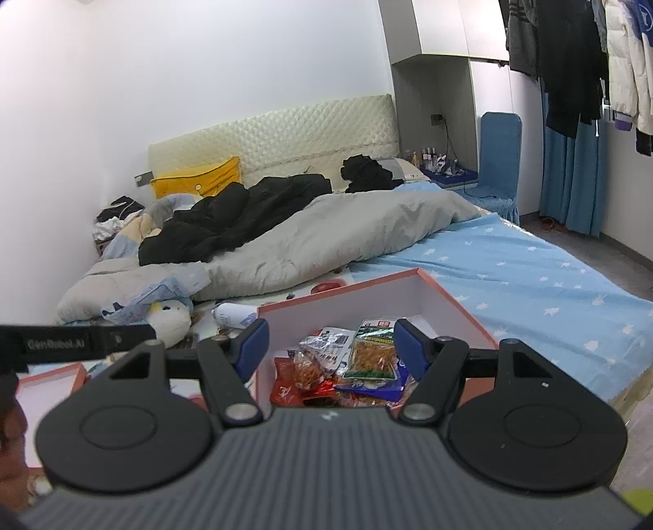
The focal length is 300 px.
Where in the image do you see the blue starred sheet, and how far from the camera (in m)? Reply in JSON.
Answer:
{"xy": [531, 285], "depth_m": 0.612}

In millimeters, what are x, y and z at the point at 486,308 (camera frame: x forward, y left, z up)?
(583, -334, -117)

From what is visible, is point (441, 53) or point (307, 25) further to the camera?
point (307, 25)

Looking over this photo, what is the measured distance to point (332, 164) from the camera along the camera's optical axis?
204.1 centimetres

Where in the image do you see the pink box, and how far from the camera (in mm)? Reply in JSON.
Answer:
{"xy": [339, 302], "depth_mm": 582}

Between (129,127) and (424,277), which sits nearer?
(424,277)

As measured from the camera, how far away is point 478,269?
0.73 metres

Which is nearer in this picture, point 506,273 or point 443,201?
point 506,273

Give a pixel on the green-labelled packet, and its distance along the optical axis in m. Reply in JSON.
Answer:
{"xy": [374, 351], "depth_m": 0.494}

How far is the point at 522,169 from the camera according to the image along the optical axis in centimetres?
189.1

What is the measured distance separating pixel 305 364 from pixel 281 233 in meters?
0.53

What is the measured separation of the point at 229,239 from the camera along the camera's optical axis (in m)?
0.92

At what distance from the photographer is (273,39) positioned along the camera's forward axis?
1.72 metres

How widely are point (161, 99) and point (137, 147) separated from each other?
40.7 cm

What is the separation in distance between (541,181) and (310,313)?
2343 mm

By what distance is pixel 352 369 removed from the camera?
1.570 ft

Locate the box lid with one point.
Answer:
(49,383)

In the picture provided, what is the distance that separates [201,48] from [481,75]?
193.8 cm

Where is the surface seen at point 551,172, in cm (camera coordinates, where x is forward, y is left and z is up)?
(185.9, -173.5, 64.3)

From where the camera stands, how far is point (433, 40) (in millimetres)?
1410

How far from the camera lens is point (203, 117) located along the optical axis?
1859 millimetres
